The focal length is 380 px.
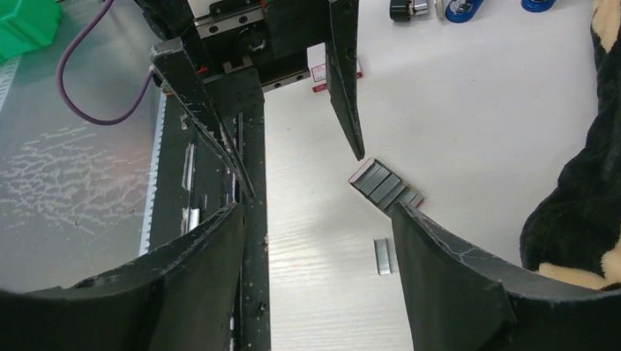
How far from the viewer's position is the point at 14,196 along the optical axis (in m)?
0.582

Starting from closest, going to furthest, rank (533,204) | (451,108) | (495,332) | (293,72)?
(495,332), (293,72), (533,204), (451,108)

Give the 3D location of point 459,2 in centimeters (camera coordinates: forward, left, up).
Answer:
(47.5, -19.1, 22.2)

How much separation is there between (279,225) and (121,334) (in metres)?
0.382

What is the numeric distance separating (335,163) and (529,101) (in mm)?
228

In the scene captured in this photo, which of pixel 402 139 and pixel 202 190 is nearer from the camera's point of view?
pixel 402 139

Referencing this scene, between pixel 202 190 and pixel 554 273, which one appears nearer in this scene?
pixel 554 273

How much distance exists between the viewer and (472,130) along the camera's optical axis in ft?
1.377

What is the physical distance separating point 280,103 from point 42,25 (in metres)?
0.542

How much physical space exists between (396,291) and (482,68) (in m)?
0.283

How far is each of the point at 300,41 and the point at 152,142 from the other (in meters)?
0.357

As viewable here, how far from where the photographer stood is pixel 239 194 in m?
0.477

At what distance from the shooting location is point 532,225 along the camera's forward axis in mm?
312

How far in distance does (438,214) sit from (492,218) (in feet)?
0.169

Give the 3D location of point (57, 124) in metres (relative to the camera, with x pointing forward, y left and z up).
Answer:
(0.628, 0.412, 0.083)

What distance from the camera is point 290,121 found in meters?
0.500

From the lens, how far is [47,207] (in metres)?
0.553

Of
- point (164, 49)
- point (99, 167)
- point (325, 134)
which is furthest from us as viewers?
point (99, 167)

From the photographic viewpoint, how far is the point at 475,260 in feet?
0.286

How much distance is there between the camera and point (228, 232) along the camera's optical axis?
4.82 inches

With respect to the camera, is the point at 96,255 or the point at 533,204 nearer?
the point at 533,204

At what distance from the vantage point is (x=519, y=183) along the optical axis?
38.0 centimetres

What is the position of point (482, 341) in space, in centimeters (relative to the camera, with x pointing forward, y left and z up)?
(6.7, -3.0, -2.9)
